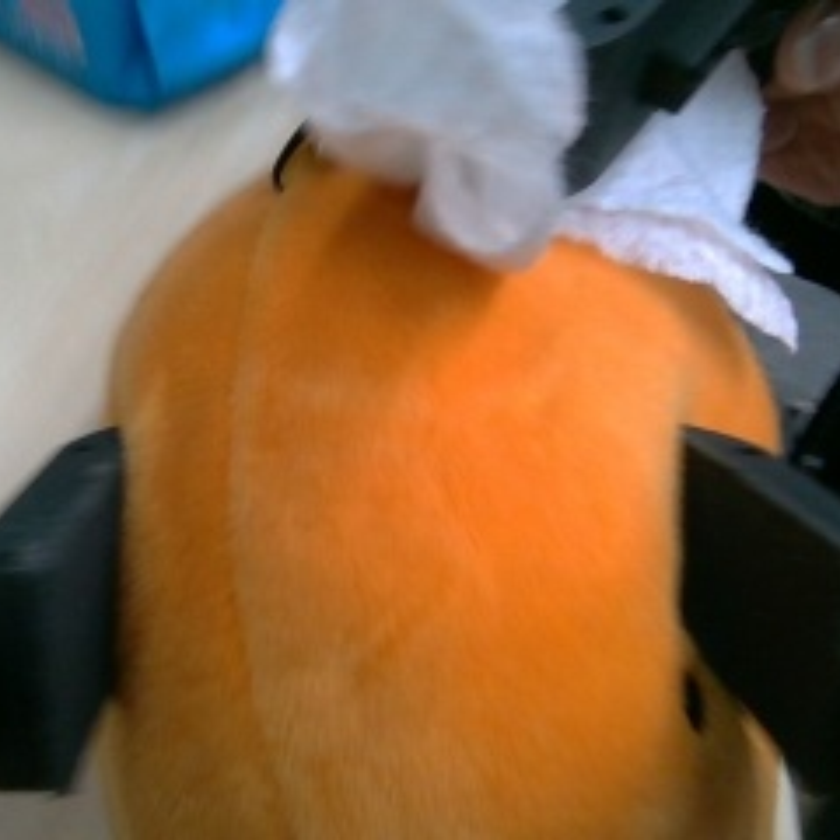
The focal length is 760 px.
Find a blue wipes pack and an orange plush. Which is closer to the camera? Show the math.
Blue wipes pack: at (141, 50), depth ≈ 25.3 cm
Orange plush: at (411, 666), depth ≈ 6.9 cm
Compare the depths: 6.9 < 25.3
Answer: orange plush
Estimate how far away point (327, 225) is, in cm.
8.9
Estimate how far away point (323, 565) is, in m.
0.072
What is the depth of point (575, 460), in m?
0.080
